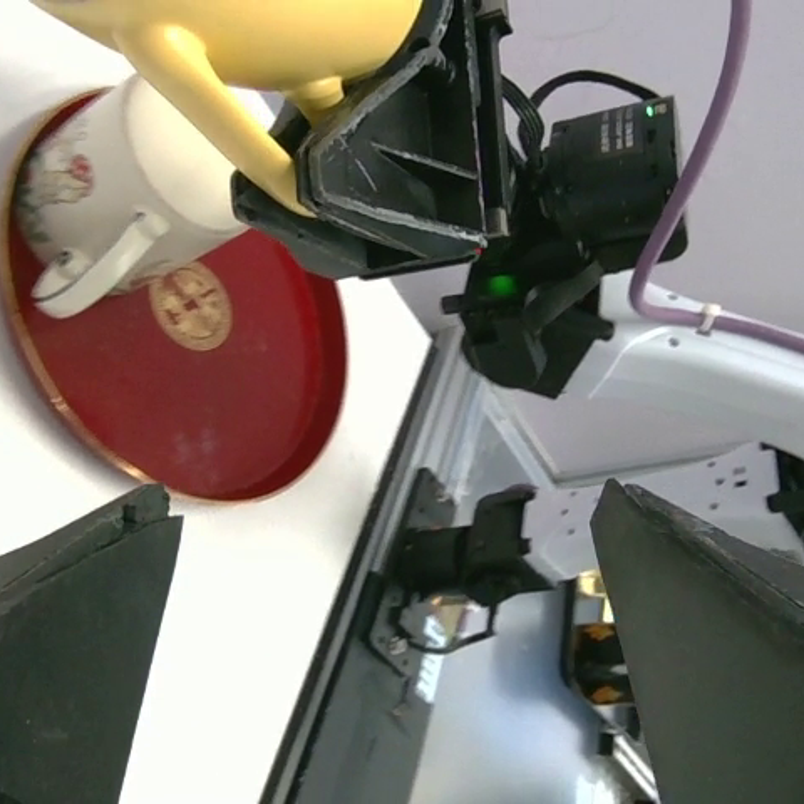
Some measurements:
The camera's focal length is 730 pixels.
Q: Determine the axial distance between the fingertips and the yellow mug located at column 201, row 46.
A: 0.090 metres
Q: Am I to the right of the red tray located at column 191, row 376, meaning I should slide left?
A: yes
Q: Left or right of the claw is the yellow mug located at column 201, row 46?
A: left
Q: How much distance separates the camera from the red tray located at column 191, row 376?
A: 0.520 metres
